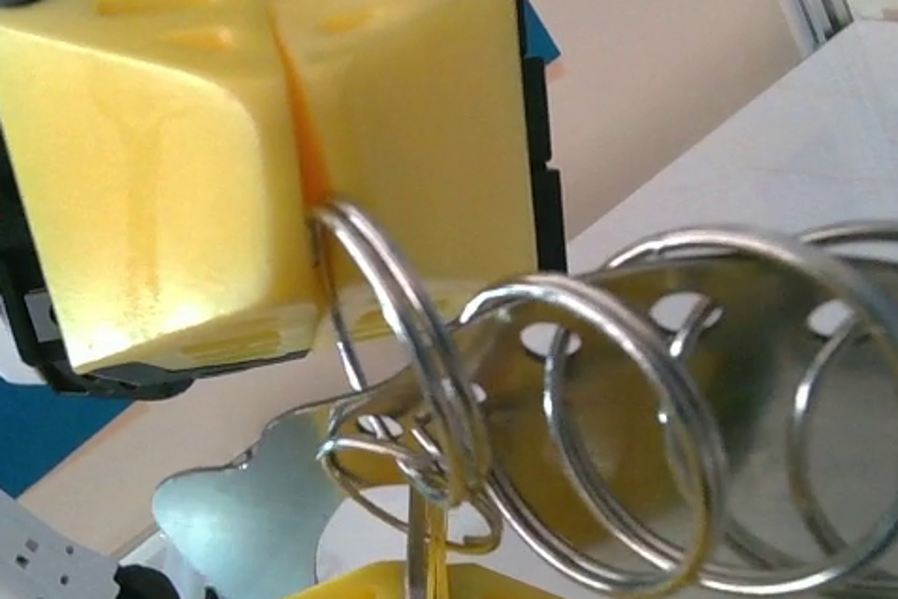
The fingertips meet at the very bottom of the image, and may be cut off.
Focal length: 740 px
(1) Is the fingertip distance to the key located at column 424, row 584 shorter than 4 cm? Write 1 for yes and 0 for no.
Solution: 1
